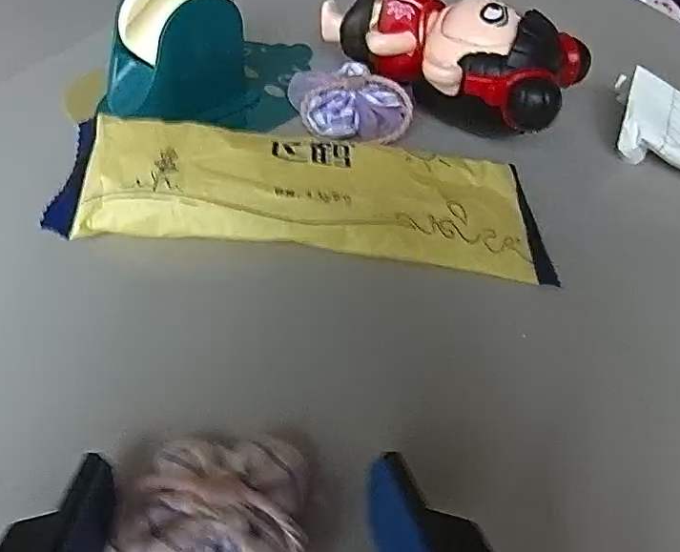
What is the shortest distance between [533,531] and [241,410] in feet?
0.250

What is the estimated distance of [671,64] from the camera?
1.058ft

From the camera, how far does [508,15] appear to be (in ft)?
0.620

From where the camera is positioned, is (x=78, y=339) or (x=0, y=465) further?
(x=78, y=339)

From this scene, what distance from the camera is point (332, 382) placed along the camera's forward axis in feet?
0.474

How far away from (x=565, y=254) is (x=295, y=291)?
0.091 m

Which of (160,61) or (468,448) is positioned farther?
(160,61)

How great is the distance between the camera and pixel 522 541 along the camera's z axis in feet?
0.403

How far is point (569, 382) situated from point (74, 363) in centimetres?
13.3

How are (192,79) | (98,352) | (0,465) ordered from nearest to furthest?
1. (0,465)
2. (98,352)
3. (192,79)

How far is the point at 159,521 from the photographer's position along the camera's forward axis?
0.107 meters

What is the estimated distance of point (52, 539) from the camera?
7.8cm

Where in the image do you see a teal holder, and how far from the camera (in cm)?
[180, 55], 18.4 cm

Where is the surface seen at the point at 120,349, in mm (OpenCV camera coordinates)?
(-56, 18, 143)

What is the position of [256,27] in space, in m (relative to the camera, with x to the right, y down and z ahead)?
(-0.037, -0.122, 0.267)

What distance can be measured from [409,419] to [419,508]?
45 mm

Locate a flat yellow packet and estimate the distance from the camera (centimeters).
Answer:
(299, 189), 16.4 centimeters

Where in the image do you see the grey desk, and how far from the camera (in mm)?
(433, 418), 142 mm

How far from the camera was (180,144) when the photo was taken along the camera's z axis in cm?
16.4

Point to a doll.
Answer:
(462, 51)

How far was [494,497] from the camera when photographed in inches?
5.09
